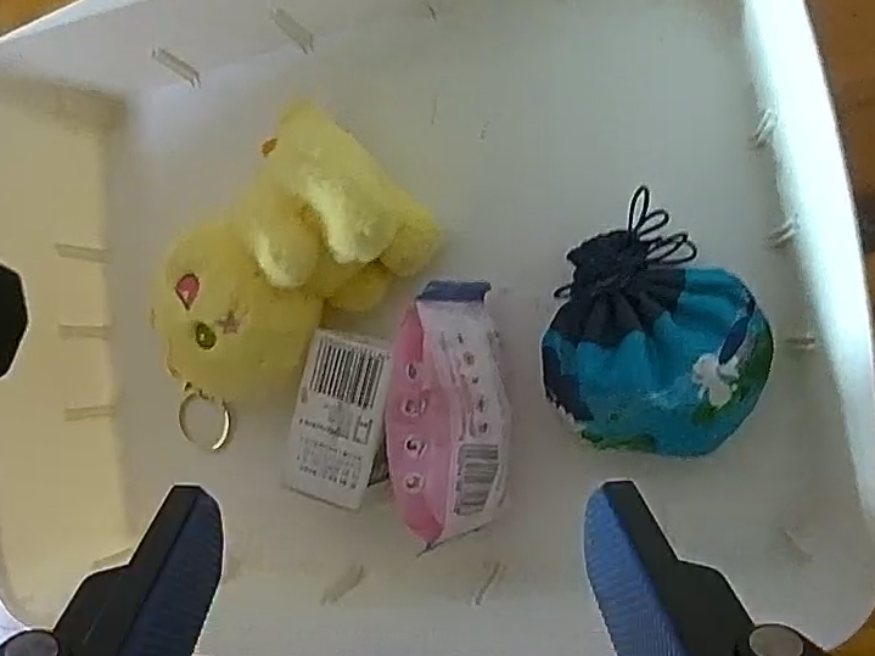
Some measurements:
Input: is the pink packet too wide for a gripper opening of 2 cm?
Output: Yes
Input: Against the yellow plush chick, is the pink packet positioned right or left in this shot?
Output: Right
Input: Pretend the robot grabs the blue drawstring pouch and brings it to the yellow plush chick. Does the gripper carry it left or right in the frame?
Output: Left
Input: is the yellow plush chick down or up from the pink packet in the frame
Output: Up
